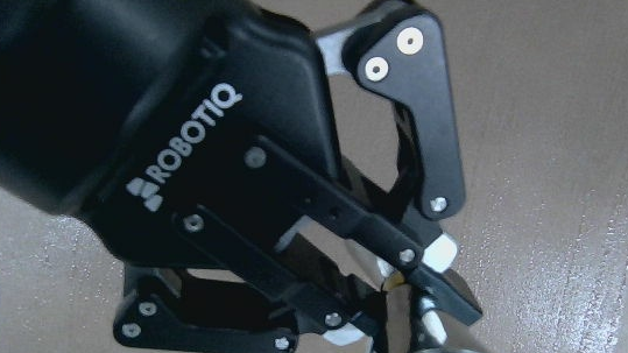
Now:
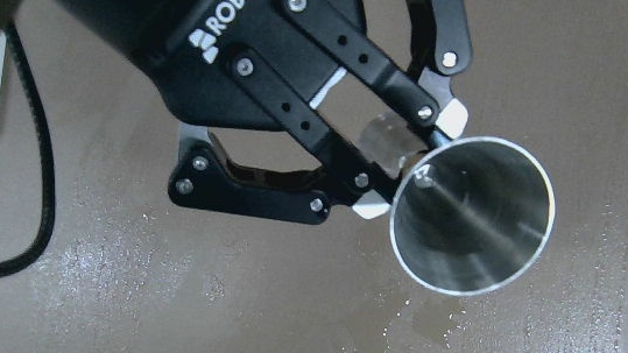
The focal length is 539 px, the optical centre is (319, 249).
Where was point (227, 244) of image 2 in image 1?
hidden
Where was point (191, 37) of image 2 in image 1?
[129, 186]
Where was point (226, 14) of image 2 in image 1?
[170, 162]
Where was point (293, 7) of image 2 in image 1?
[250, 165]
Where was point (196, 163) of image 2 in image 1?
[143, 308]
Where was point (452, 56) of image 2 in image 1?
[442, 201]
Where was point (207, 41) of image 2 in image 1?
[149, 189]
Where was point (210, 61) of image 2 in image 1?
[153, 209]
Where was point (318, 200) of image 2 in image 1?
[284, 339]
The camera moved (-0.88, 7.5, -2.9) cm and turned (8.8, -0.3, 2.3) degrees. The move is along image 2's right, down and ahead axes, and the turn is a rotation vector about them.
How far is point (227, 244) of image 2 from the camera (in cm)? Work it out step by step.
Same point in image 1: hidden, so can't triangulate
Depth ≈ 44.7 cm
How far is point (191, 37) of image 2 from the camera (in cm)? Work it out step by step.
Same point in image 1: (129, 186)
Lens distortion: small
With the camera's turn undone = (129, 186) rotated by (-8.8, 0.3, -2.3) degrees = (132, 277)
Shift in y = 277 - 37 = 240 px
Pixels from centre = 277 - 249 = 28 px
Depth = (focal length * move down - pixels from centre * move ahead) / shift = (539 * 7.5 - 28 * (-2.9)) / 240 = (4042.5 - (-81.2)) / 240 = 4123.7 / 240 = 17.2 cm
